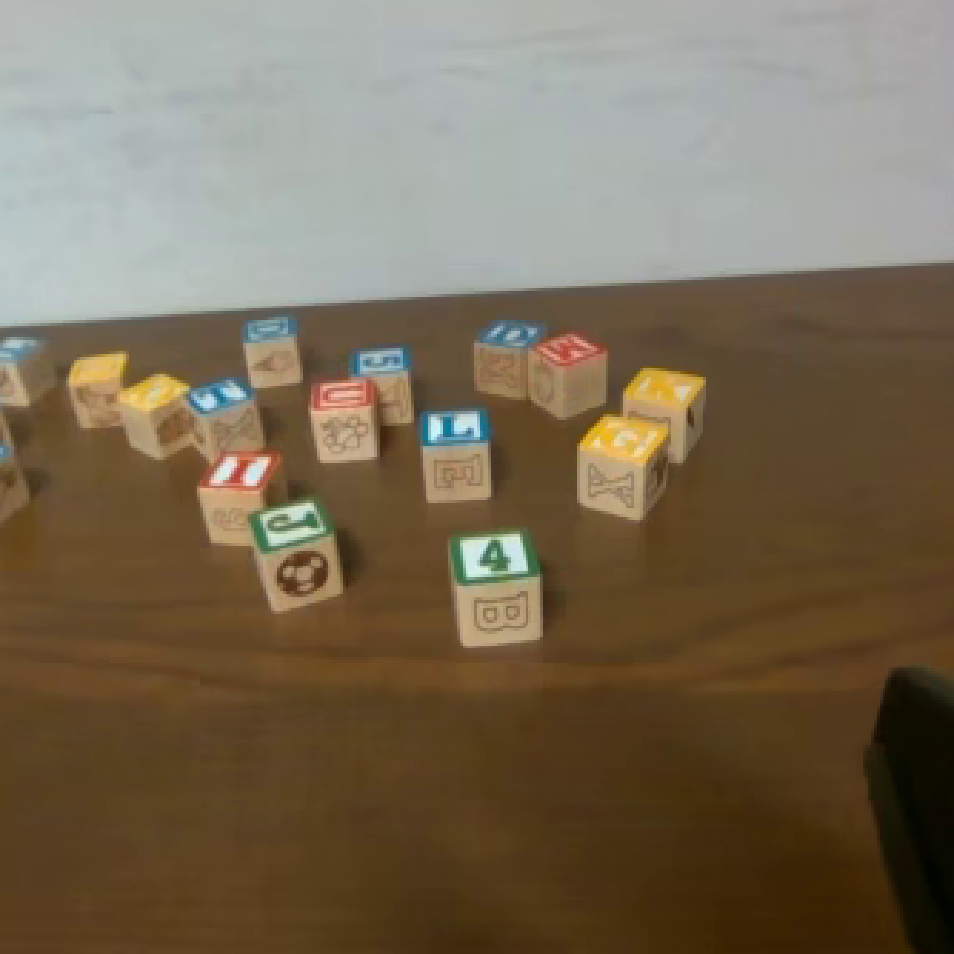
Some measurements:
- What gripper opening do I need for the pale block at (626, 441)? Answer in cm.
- approx. 3.6 centimetres
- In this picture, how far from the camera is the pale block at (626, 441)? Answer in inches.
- approx. 15.4 inches
